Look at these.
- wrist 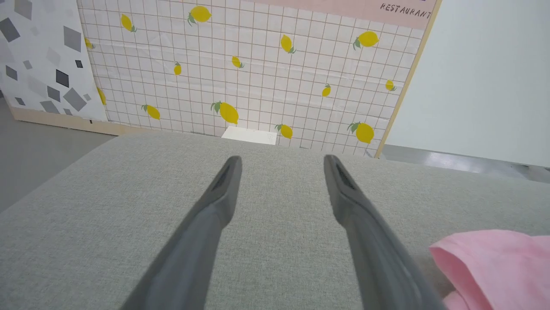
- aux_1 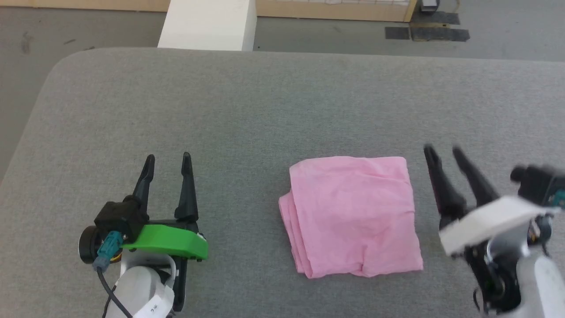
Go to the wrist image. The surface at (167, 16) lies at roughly 73 centimeters from the camera.
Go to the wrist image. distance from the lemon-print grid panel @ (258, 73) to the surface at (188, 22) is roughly 30 centimeters
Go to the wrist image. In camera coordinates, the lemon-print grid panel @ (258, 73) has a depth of 81 centimeters.
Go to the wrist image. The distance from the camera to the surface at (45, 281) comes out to 17 centimeters.
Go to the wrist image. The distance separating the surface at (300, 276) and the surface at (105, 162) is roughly 33 centimeters.
